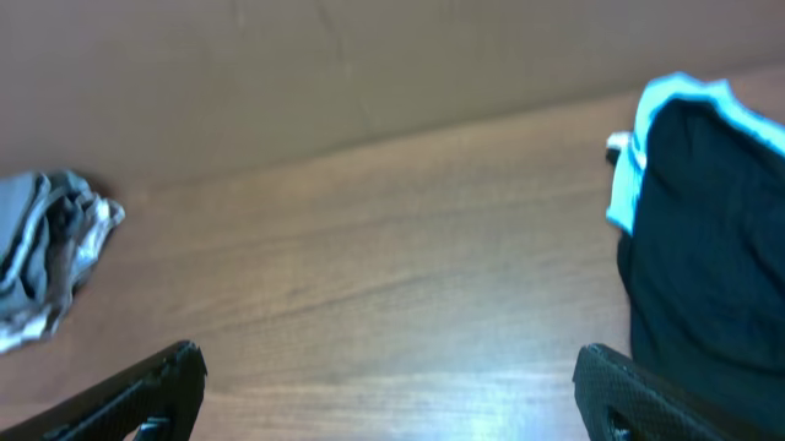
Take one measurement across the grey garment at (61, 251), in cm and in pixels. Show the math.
Actual size ≈ 23.6 cm
Edges: (61, 172), (61, 316)
Apparent size = 316 - 172 = 144 px
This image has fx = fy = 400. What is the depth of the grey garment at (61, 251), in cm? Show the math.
Distance from the camera = focal length · actual size / apparent size = 400 · 23.6 / 144 = 65.6 cm
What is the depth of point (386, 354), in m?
0.439
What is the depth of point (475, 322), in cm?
43.4
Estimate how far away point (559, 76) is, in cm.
57.3
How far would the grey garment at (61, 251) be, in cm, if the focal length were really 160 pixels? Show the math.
Distance from the camera = focal length · actual size / apparent size = 160 · 23.6 / 144 = 26.2 cm
